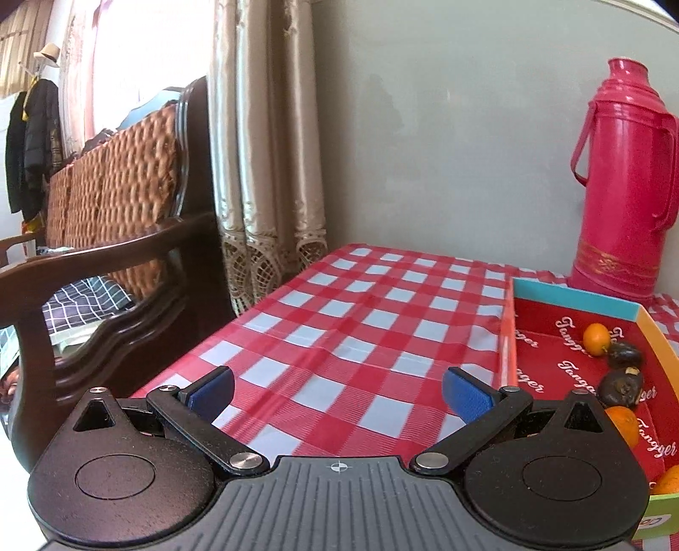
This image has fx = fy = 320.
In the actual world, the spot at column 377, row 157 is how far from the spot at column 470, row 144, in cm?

Roughly 17.4 cm in a straight line.

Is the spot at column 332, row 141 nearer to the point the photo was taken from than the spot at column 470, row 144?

No

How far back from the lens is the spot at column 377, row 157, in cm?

I'd say 55.0 cm.

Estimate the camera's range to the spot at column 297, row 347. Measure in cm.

The depth is 29.8 cm.

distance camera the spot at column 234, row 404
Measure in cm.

Roughly 22.8 cm from the viewpoint.

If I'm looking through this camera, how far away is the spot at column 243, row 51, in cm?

The depth is 41.1 cm.

